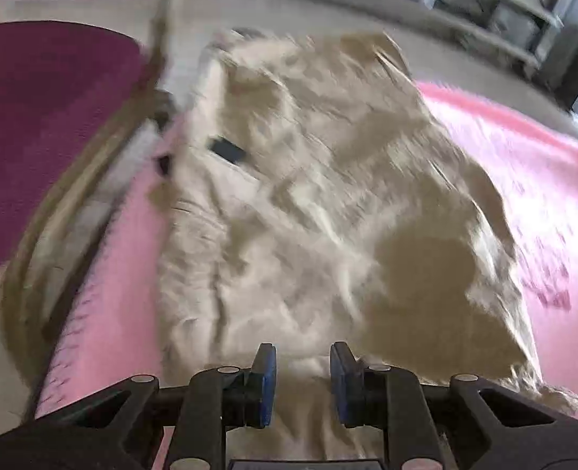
Between pixel <493, 269> and the pink cloth at pixel <545, 180>, which is further from where the shot was taken? the pink cloth at pixel <545, 180>
Could you figure out which of pixel <60, 5> and pixel <63, 104> is farther away? pixel <60, 5>
which is deeper pixel <475, 206> or pixel <124, 296> pixel <475, 206>
How far away from the viewer does pixel <43, 203> sit in inches? about 8.9 in
What is the distance between the camera and pixel <345, 287> in inches? about 9.5 in
